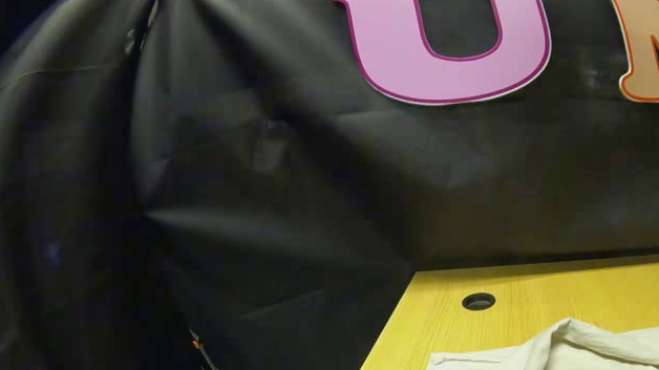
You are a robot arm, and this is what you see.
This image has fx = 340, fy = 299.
Question: Tell me how far into the scene the surface at [205, 74] sits, measured from the camera. Give it in cm. Return JSON.
Answer: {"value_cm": 52.4}

Question: Between the surface at [323, 147] and the surface at [512, 298], which is at greater depth? Return JSON.
Answer: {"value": "surface at [323, 147]"}

Question: Estimate how far from the lens the surface at [135, 254] is. Give it in cm. Return JSON.
Answer: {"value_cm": 50.6}

